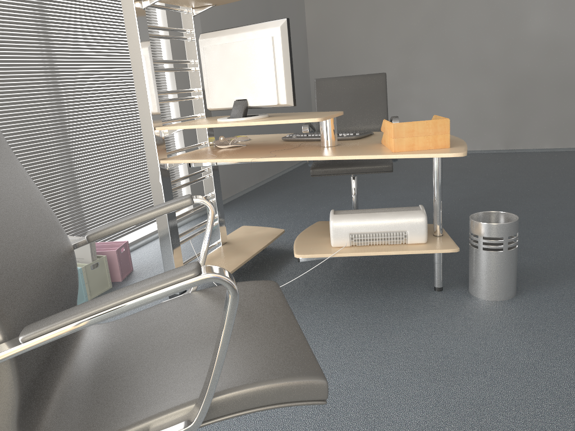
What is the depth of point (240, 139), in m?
2.923
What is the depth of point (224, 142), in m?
2.743
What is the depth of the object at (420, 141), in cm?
213.8
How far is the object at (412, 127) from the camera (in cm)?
212.3
